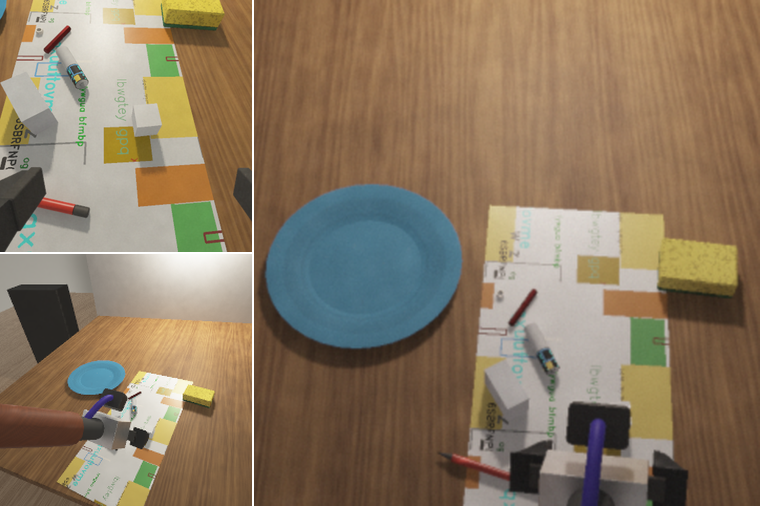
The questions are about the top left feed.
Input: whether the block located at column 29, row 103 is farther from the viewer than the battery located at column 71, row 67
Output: no
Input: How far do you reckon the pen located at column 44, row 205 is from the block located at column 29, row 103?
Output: 10 cm
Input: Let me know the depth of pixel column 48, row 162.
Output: 20 cm
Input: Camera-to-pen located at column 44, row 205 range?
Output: 18 cm
